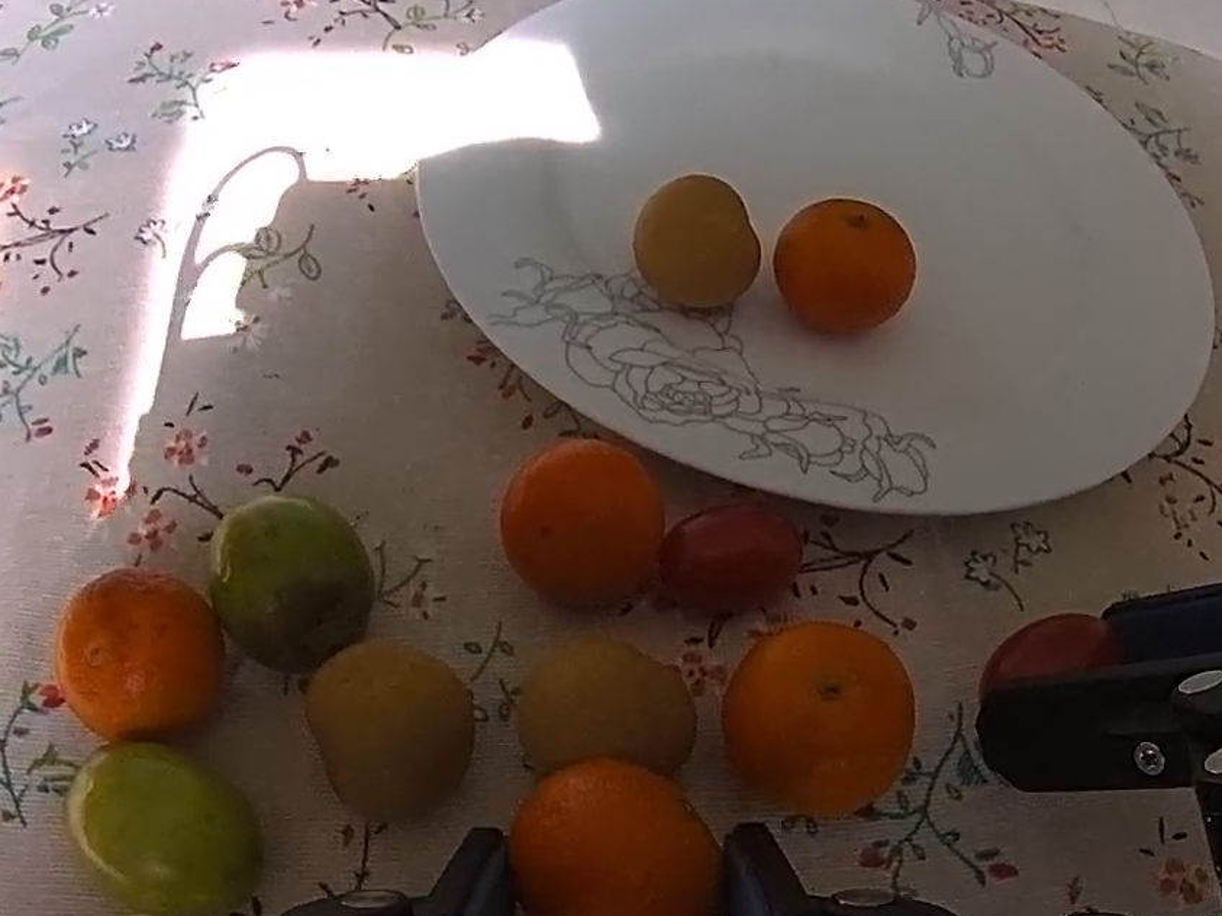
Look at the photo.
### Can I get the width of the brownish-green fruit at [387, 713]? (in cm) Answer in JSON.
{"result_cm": 2.6}

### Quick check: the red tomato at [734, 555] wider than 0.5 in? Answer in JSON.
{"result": true}

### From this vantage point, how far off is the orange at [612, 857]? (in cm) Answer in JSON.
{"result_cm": 13.9}

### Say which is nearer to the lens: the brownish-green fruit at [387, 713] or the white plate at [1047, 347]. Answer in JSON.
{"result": "brownish-green fruit"}

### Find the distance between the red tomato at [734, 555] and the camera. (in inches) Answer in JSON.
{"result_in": 7.7}

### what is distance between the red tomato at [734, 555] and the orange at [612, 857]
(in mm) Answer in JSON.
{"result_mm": 74}

